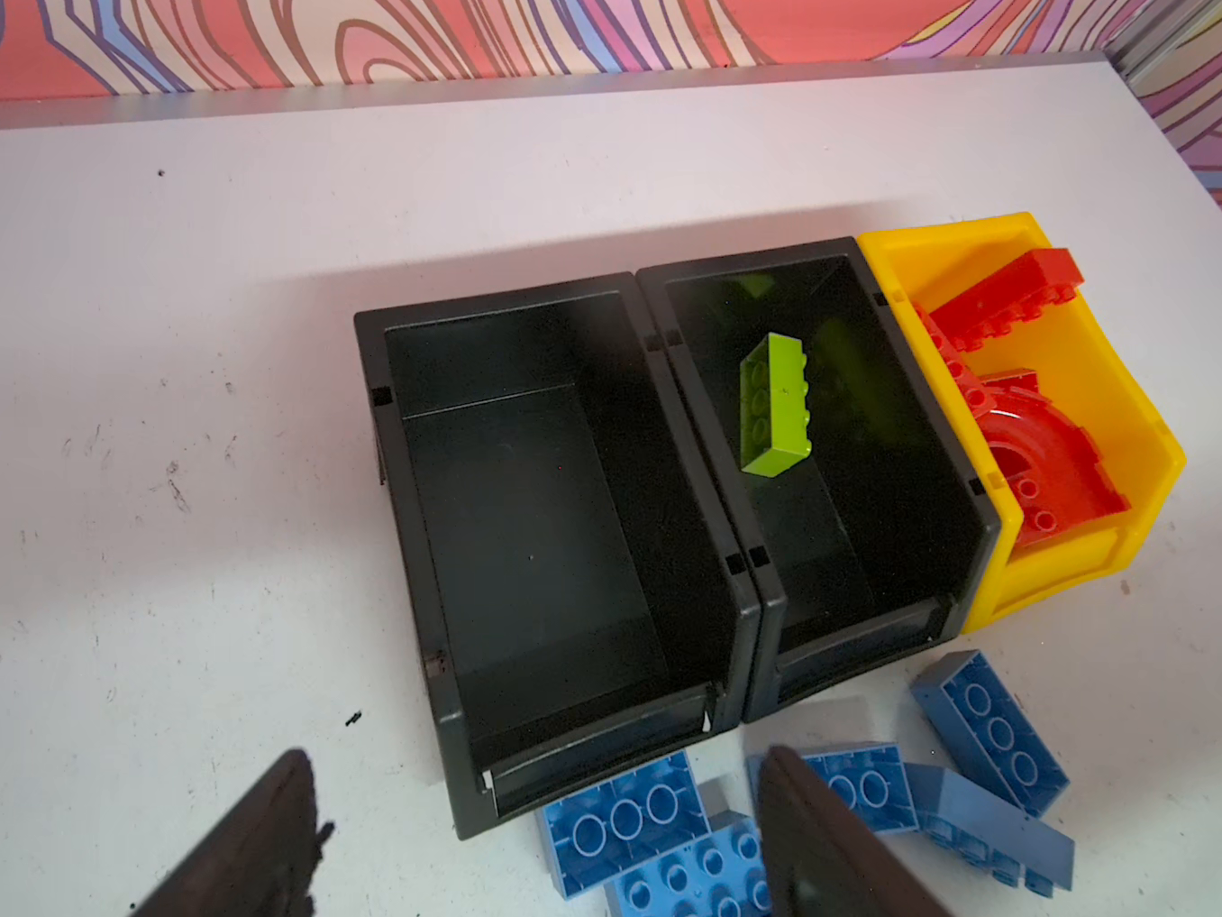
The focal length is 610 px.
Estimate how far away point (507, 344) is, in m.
0.269
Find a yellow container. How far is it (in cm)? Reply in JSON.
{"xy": [925, 262], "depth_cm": 32.0}
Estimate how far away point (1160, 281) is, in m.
0.461
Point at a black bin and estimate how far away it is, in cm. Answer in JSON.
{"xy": [577, 571], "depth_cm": 29.0}
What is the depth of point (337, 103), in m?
0.388
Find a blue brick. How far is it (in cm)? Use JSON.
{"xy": [980, 826], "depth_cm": 25.5}
